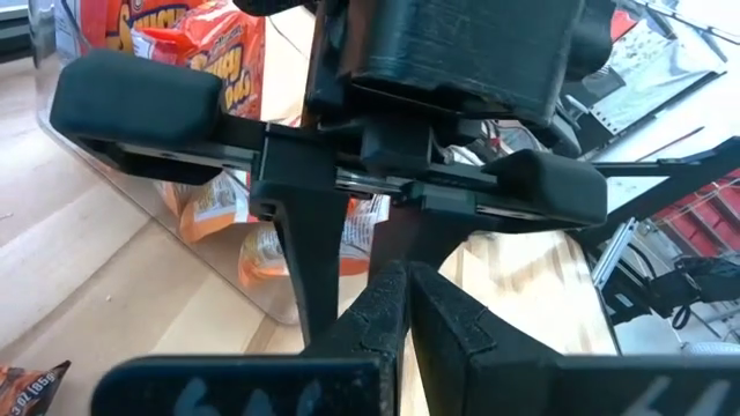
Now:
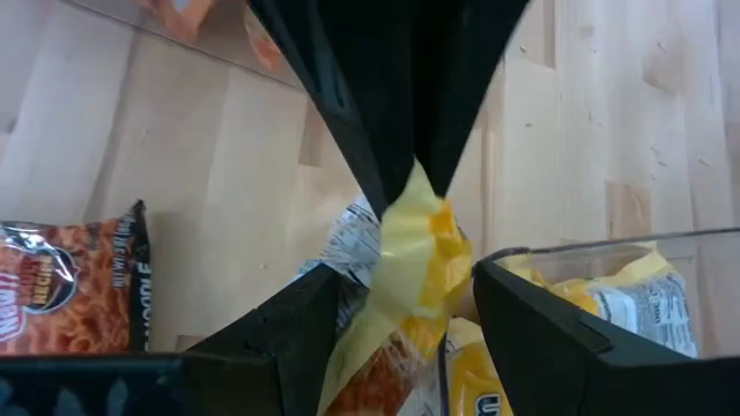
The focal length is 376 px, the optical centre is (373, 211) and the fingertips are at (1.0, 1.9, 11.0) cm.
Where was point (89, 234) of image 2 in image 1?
[6, 379]
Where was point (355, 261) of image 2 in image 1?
out of view
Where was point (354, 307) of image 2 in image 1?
out of view
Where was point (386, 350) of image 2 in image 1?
out of view
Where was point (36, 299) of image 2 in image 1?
out of view
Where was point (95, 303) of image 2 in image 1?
out of view
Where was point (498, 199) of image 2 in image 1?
out of view
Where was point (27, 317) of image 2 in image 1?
out of view
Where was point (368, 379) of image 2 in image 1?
out of view
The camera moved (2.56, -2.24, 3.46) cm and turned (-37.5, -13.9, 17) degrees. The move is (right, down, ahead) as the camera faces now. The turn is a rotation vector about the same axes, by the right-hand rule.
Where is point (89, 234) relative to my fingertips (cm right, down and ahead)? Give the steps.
Match in image 1: (6, 379)
Lens distortion: small
Corrected for the turn = (6, 379) rotated by (37.5, 13.9, -17) degrees = (195, 182)
Parallax in x = 195 - 89 = 106 px
Pixels from centre = 195 - 373 = -178 px
Depth = (focal length * move right - pixels from centre * move ahead) / parallax = (376 * 2.56 - (-178) * 3.46) / 106 = (962.56 - (-615.88)) / 106 = 1578.44 / 106 = 14.9 cm
Right of the camera = (x - centre x) * depth / focal length = (89 - 373) * 14.9 / 376 = -11.3 cm
Down from the camera = (y - centre y) * depth / focal length = (234 - 211) * 14.9 / 376 = 0.9 cm
From the fingertips = (right, down, depth) - fingertips = (-11.3, 0.9, 14.9) - (1.0, 1.9, 11.0) = (-12.3, -1.0, 3.9) cm
Would closing now pinch that exact spot? no
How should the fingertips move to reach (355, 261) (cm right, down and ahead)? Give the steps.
Match in image 1: out of view, so can't triangulate
Depth ~ 9.7 cm
Right of the camera = (x - centre x) * depth / focal length = (355 - 373) * 9.7 / 376 = -0.5 cm
Down from the camera = (y - centre y) * depth / focal length = (261 - 211) * 9.7 / 376 = 1.3 cm
From the fingertips = (right, down, depth) - fingertips = (-0.5, 1.3, 9.7) - (1.0, 1.9, 11.0) = (-1.5, -0.6, -1.3) cm
Would closing now pinch that exact spot? maybe
